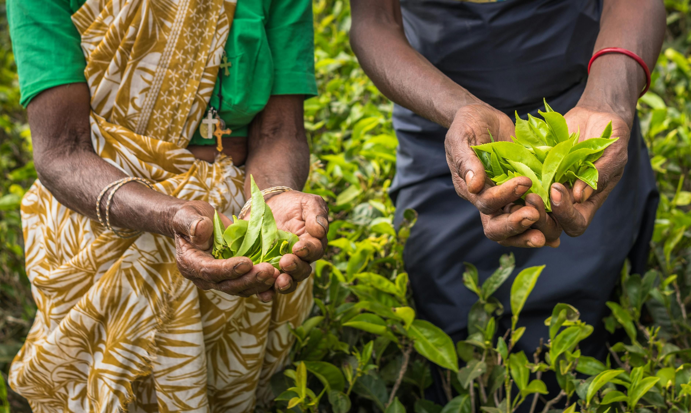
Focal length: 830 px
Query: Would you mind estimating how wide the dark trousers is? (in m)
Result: About 0.44 m.
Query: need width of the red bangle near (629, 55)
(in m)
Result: My estimate is 0.08 m.
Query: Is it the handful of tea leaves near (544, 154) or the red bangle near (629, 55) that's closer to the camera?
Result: That's the handful of tea leaves.
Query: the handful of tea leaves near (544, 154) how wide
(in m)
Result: Looks like 0.19 m.
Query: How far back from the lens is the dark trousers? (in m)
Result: Roughly 1.44 m.
